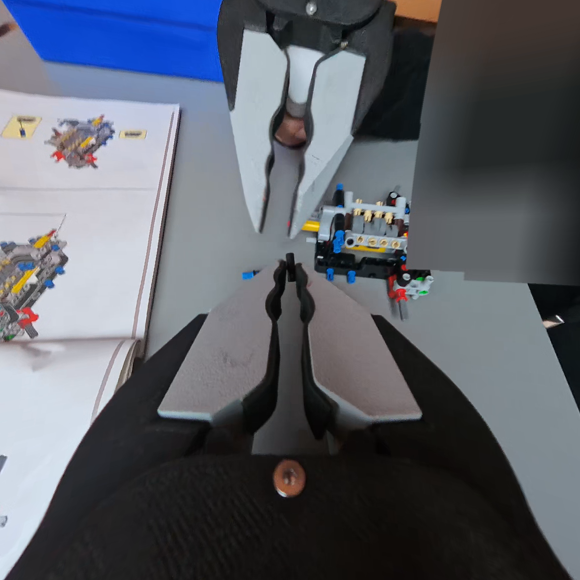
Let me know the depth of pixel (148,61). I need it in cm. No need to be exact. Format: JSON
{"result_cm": 31}
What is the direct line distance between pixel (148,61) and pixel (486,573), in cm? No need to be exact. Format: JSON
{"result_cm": 45}
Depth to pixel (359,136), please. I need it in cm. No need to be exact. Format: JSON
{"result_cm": 30}
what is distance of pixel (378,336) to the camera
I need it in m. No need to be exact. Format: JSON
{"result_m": 0.09}
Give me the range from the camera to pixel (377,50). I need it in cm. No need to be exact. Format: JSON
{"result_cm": 14}
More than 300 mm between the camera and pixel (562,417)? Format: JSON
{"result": false}
